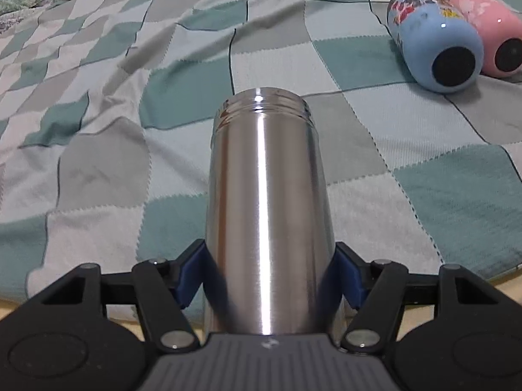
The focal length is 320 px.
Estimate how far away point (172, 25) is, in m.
0.39
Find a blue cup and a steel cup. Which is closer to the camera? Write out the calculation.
Blue cup: pixel (433, 41), depth: about 23.4 cm
Steel cup: pixel (266, 209), depth: about 12.5 cm
Comparison: 12.5 < 23.4
Answer: steel cup
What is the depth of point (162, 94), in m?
0.32
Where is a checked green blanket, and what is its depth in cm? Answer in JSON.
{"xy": [103, 124], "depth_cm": 29.1}
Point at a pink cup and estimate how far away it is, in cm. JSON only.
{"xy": [490, 28], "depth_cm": 24.6}
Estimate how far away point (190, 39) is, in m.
0.38
